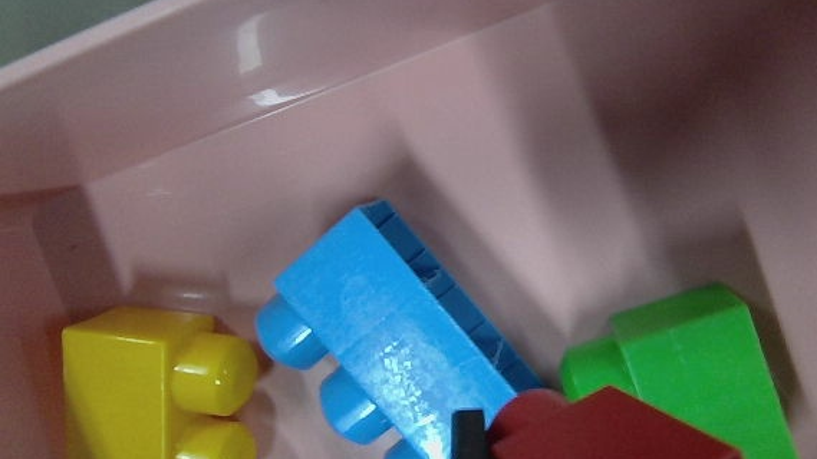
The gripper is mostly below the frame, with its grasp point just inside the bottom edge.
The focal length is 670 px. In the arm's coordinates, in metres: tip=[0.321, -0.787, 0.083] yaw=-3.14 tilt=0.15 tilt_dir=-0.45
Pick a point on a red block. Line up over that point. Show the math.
Red block: pixel (618, 455)
Spot straight below the gripper: (511, 452)
Gap right in the picture ≈ 0.022 m
Gap up in the picture ≈ 0.013 m
Picture right, in the arm's axes = (cos(yaw), sin(yaw)) = (cos(-3.14), sin(-3.14)) = (-1.000, -0.002)
Picture up, in the arm's axes = (-sin(yaw), cos(yaw)) = (0.002, -1.000)
Move = gap right × picture right + gap up × picture up = 0.022 × (-1.000, -0.002) + 0.013 × (0.002, -1.000) = (-0.022, -0.013) m
New position = tip + move = (0.321, -0.787) + (-0.022, -0.013) = (0.299, -0.800) m
Length of the move = √((-0.022)² + (-0.013)²) = 0.026 m
Lined up before moving (within 0.02 m)? 0.026 ≥ 0.02, so no
